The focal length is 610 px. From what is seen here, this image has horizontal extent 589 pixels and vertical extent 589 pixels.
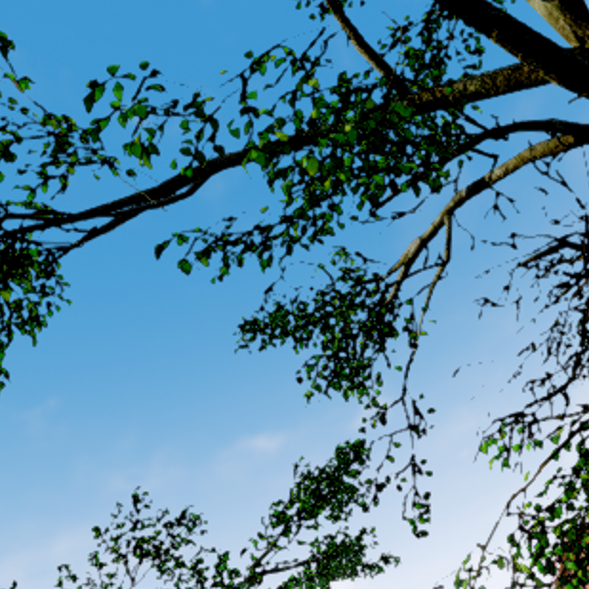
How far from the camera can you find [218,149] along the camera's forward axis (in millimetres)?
5776

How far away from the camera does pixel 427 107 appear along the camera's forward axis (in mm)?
7582

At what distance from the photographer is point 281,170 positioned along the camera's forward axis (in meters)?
5.73

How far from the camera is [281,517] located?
18013mm

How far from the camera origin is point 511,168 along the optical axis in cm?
818

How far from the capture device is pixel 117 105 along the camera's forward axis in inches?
189

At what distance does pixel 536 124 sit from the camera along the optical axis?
7.13 meters

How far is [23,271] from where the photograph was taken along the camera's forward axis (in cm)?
1010
